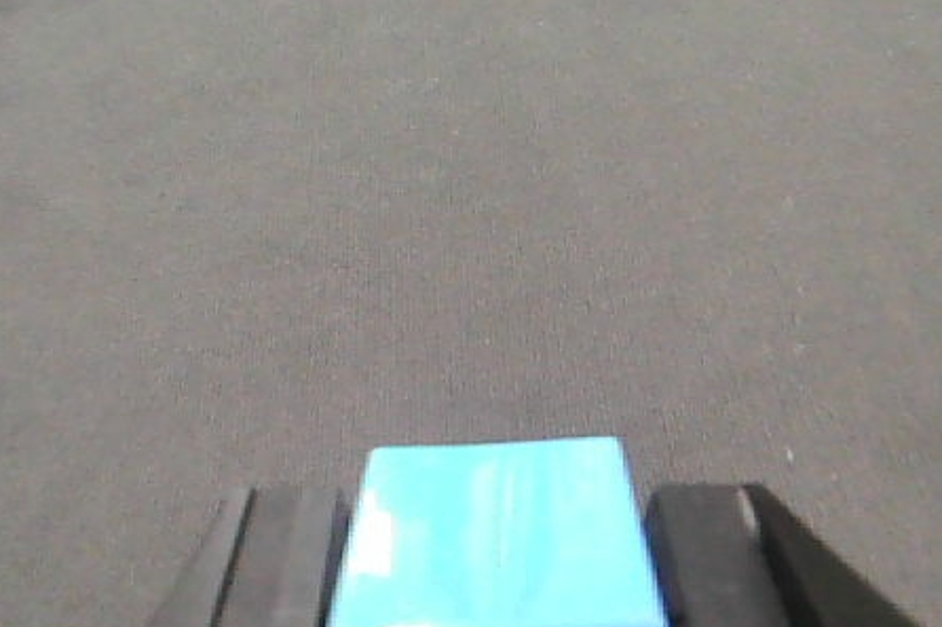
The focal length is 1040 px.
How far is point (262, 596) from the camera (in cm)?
9.6
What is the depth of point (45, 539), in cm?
38.4
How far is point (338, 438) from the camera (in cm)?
40.0
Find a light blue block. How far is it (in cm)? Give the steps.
Location: (484, 547)
Edge pixels: (334, 603), (663, 616)
Size in pixels = sqrt((663 - 334)^2 + (616 - 603)^2) = 329 px
Real size ≈ 2.9 cm
Depth = focal length * real size / size in pixels = 1040 * 2.9 / 329 = 9.2 cm
